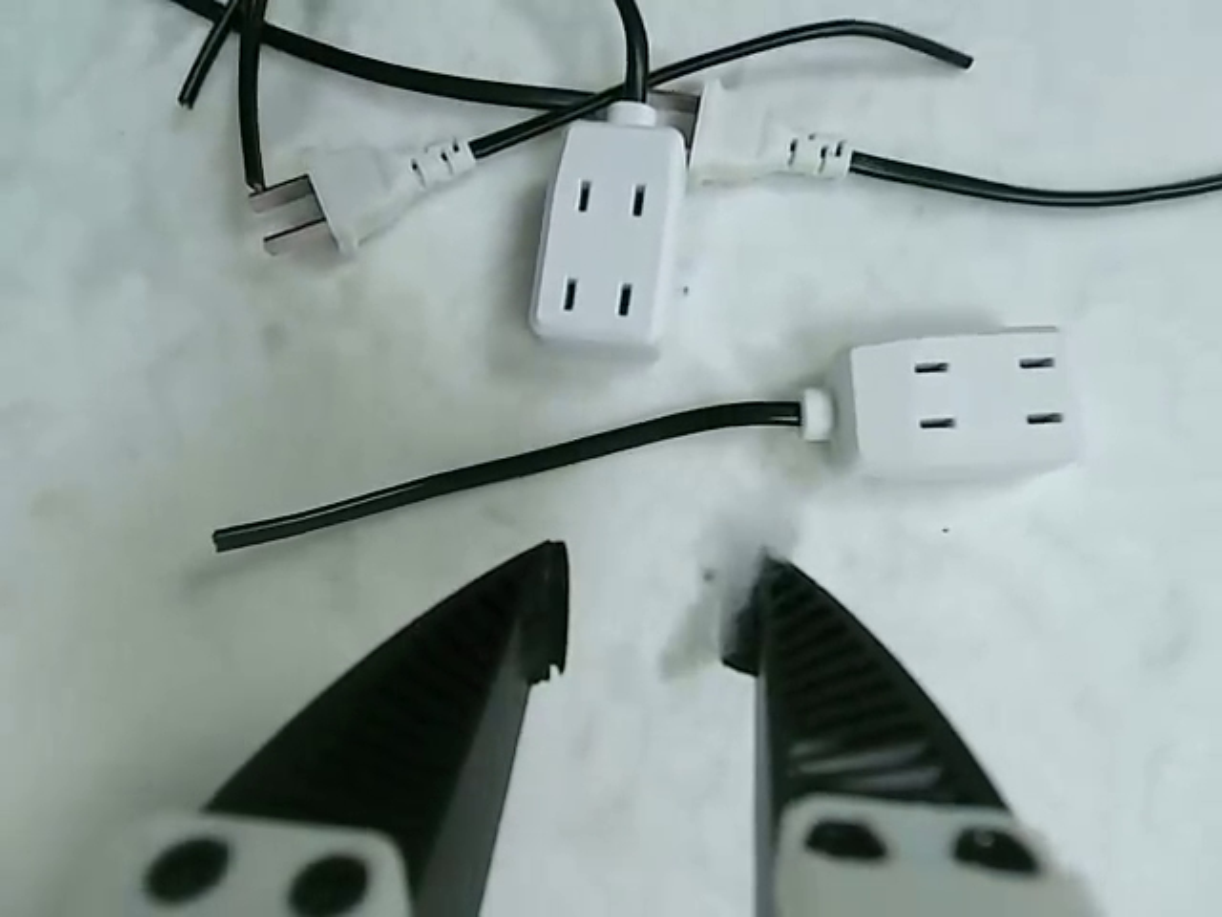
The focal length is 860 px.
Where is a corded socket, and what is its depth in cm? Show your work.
Pixel: (955, 405)
Edges: (805, 414), (1072, 398)
Apparent size = √((1072 − 805)² + (414 − 398)²) = 267 px
True size ≈ 5.3 cm
Depth = focal length × true size / apparent size = 860 × 5.3 / 267 = 17.1 cm
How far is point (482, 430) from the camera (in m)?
0.20
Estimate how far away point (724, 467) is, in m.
0.20
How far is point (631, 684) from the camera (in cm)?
18.6
